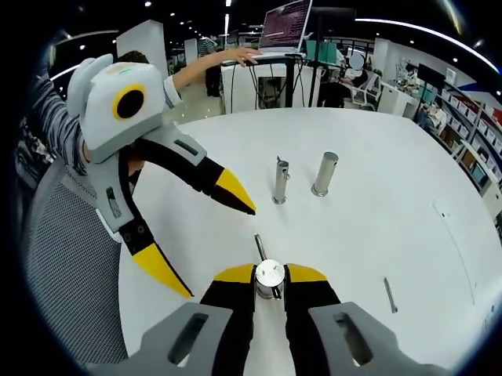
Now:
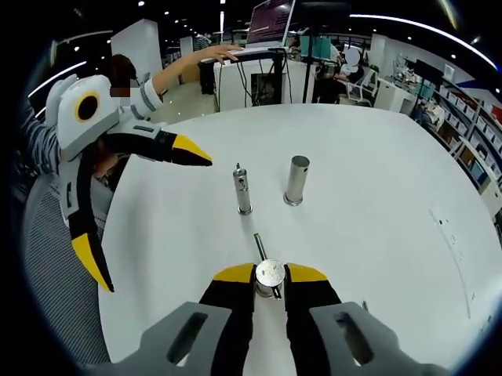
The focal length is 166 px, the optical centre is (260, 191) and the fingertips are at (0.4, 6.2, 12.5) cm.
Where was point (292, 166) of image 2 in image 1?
[324, 160]
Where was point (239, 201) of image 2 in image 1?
[274, 191]
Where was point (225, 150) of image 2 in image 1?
[240, 150]
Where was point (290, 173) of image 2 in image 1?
[321, 167]
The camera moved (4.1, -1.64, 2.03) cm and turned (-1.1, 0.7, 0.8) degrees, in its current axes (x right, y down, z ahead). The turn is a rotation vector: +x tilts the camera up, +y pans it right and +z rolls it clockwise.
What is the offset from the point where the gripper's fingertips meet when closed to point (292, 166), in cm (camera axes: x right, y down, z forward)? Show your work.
In image 1: (324, 160)
Lens distortion: too large to triangulate
Depth by eye ≈ 17.2 cm
Right of the camera = (x − centre x) × depth / focal length = (292 − 260) × 17.2 / 166 = 3.3 cm
Down from the camera = (y − centre y) × depth / focal length = (166 − 191) × 17.2 / 166 = -2.6 cm
Offset = (right, down, depth) − fingertips = (3.3, -2.6, 17.2) − (0.4, 6.2, 12.5) = (2.9, -8.8, 4.7) cm
Between the fingers? no
